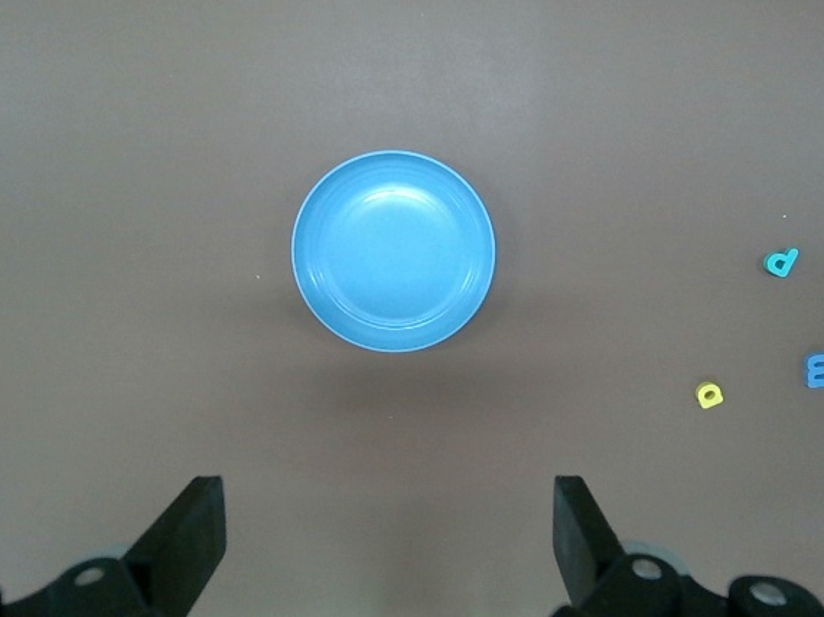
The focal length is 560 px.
- Determine whether the blue plate at x=394, y=238 is wider than 0.3 metres. Reply YES or NO.
- NO
- What distance is the blue plate at x=394, y=238 from the camera at?
- About 0.555 metres
